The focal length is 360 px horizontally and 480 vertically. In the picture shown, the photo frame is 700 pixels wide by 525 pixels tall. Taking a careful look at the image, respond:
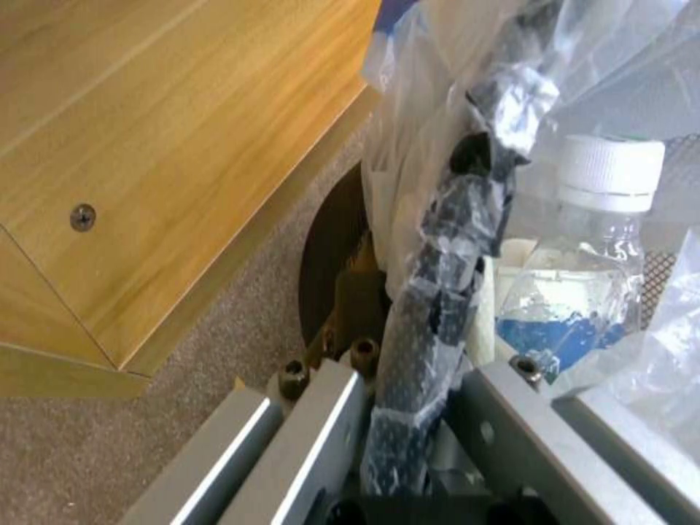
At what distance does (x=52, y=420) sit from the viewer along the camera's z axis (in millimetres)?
280

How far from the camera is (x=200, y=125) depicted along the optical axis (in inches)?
10.48

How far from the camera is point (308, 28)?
1.033ft

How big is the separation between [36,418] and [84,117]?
0.598ft

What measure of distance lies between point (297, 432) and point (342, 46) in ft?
0.995

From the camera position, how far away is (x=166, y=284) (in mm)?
237

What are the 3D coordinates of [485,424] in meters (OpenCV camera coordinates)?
(0.030, 0.026, 0.075)

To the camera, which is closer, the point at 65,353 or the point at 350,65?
the point at 65,353

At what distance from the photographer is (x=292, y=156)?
0.921 feet

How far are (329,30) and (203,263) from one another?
0.632 ft

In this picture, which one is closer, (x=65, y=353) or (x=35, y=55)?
(x=65, y=353)

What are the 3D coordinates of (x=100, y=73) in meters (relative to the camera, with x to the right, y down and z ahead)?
(-0.179, -0.103, 0.255)

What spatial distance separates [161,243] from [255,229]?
0.076 metres

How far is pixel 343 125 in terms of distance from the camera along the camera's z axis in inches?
13.06

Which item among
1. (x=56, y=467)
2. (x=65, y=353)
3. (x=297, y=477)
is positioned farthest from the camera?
(x=56, y=467)

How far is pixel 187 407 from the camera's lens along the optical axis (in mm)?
309

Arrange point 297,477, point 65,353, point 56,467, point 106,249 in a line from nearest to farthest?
point 297,477 → point 65,353 → point 106,249 → point 56,467

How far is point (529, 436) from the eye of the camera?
0.065 m

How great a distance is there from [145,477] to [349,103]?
0.289m

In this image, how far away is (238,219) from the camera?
10.20 inches

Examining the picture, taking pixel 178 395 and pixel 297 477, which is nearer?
pixel 297 477

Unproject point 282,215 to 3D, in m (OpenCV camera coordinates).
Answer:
(-0.065, -0.036, 0.358)

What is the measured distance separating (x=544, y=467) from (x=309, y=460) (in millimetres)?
41
